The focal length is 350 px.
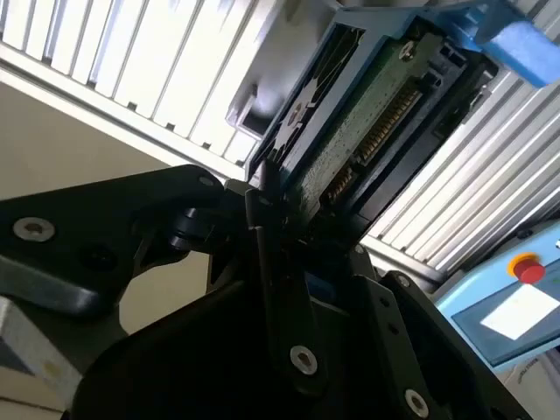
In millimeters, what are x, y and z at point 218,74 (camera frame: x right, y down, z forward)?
(-58, -130, 336)

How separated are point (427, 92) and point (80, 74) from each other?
349 millimetres

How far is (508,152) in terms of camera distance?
37.0cm

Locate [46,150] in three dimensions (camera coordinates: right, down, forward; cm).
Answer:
(-25.6, -6.4, 37.9)

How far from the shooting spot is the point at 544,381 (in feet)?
2.51

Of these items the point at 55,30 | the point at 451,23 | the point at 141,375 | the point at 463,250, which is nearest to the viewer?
the point at 141,375

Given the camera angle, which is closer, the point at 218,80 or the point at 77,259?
the point at 77,259

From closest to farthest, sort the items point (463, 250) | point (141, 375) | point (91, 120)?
point (141, 375) → point (91, 120) → point (463, 250)

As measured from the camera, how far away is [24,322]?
0.06 m

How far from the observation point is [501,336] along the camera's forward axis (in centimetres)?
48.4

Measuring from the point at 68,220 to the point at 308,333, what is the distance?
0.06m

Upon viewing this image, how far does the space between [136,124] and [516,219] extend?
1.489 feet

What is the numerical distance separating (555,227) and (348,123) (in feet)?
1.30

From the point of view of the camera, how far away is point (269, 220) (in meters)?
0.11

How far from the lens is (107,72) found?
33.5 cm

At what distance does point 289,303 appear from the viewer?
3.13 inches

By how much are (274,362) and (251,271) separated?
0.03 meters

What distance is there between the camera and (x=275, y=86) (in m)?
0.32

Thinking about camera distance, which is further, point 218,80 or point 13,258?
point 218,80

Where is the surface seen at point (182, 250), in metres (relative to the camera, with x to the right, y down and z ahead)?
(-0.029, 0.013, 0.105)

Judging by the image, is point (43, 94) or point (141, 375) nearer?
point (141, 375)

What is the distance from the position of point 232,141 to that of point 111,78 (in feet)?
0.43

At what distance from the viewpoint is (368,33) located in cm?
12.8
